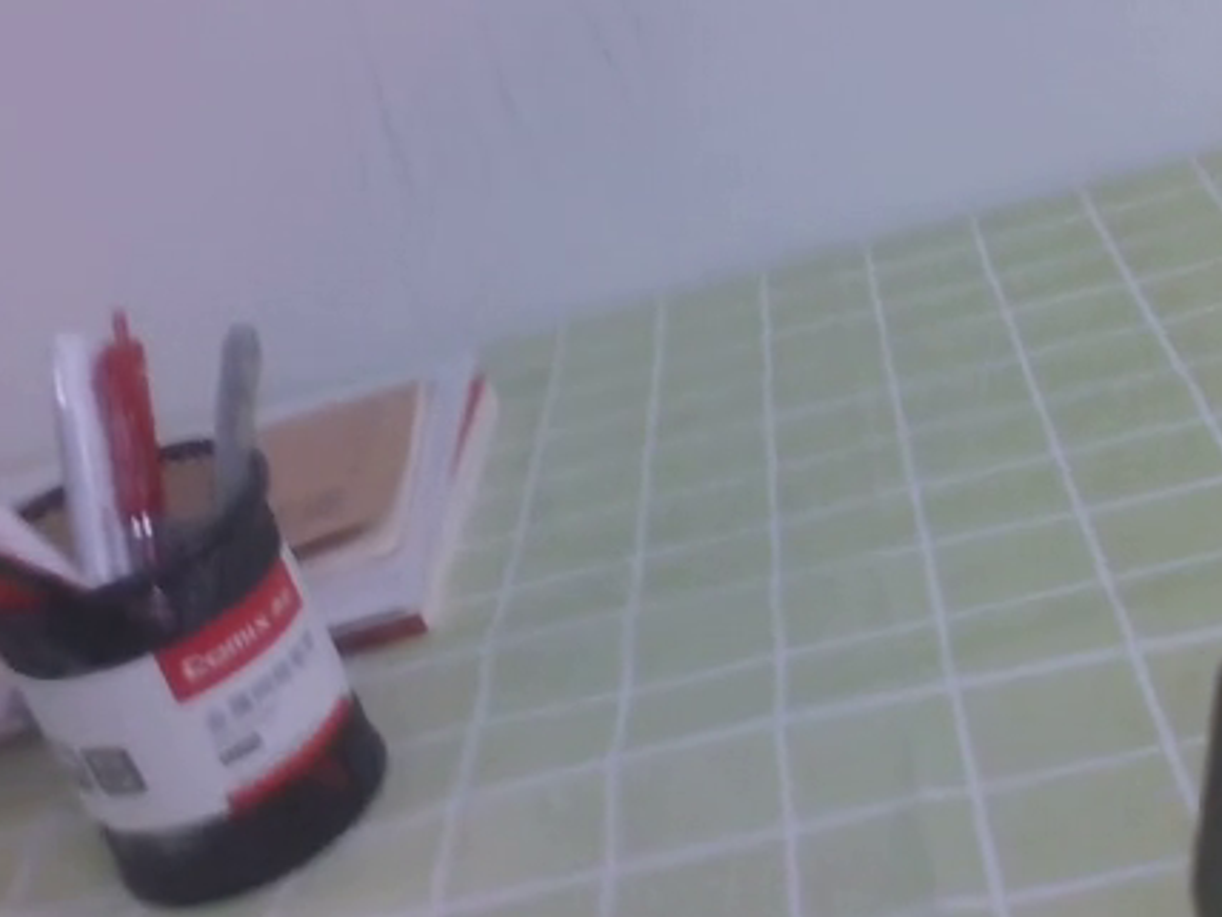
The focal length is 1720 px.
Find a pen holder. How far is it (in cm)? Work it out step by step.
Position in the image: (184, 689)
Endpoints: (63, 764), (312, 607)
Size in pixels = sqrt((312 - 63)^2 + (764 - 607)^2) = 294 px
Actual size: about 7.6 cm
Distance = focal length * actual size / size in pixels = 1720 * 7.6 / 294 = 44.5 cm
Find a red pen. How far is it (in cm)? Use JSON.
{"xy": [121, 381], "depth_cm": 49.6}
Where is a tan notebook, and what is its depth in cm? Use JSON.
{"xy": [344, 455], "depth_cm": 64.9}
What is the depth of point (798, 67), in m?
0.724
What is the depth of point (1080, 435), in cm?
54.6
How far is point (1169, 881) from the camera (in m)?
0.369
